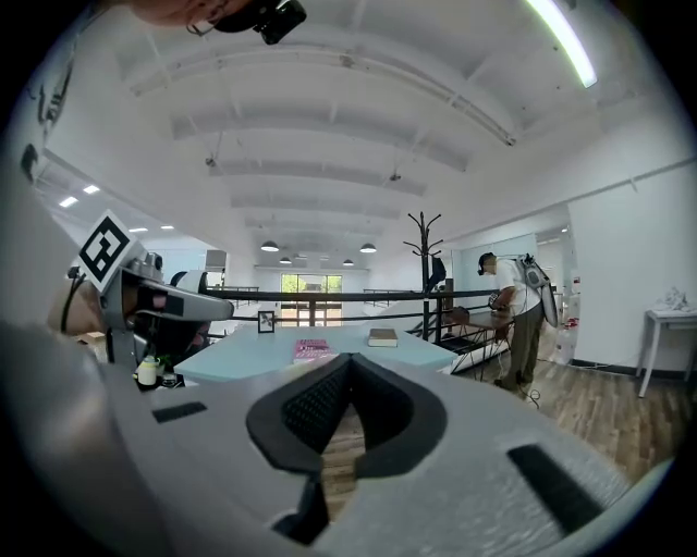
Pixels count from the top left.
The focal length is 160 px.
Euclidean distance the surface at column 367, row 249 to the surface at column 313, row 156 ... 10ft
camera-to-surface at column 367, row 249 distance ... 17ft
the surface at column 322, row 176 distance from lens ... 11ft
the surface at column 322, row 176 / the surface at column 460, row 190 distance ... 10ft
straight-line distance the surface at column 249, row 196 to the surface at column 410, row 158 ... 14ft
